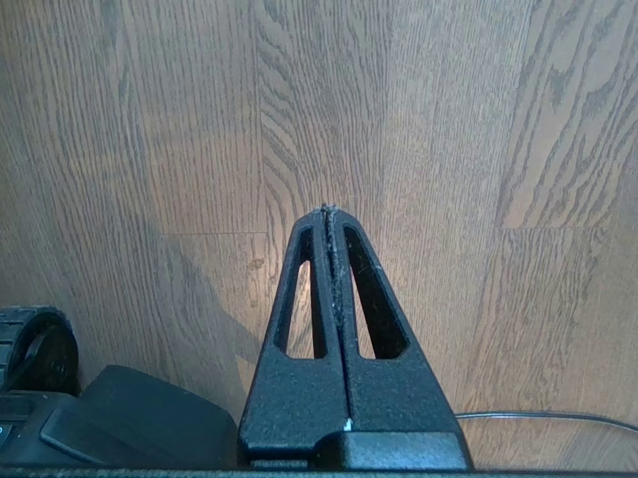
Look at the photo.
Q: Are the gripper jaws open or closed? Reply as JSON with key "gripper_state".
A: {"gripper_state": "closed"}
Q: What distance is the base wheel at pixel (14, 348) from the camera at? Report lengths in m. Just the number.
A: 0.409
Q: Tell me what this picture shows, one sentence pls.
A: A wrist camera view of a black two-finger gripper pointing over a wood-plank floor, with a black wheel and dark plastic housing at the lower left and a thin dark cable at the lower right.
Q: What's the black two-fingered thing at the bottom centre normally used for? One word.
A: Gripping
